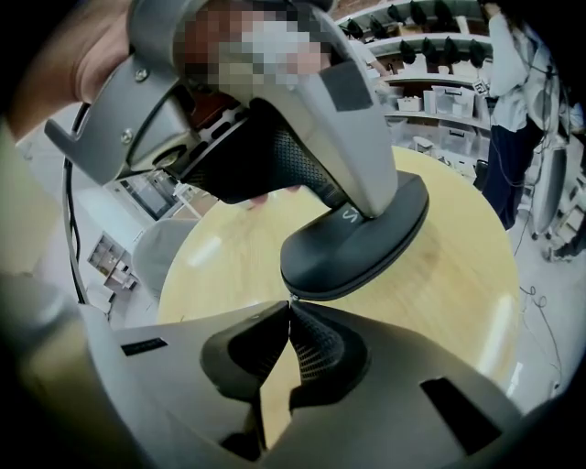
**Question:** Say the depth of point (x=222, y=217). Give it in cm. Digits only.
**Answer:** 32

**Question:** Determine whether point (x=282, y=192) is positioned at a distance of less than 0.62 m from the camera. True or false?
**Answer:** true

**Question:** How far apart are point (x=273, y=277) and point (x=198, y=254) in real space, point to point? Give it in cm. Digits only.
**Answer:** 21

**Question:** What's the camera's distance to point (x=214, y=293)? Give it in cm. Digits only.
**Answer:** 18

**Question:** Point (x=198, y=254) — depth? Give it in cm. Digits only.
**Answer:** 26

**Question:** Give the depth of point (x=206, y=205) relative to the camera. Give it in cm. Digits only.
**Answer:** 209

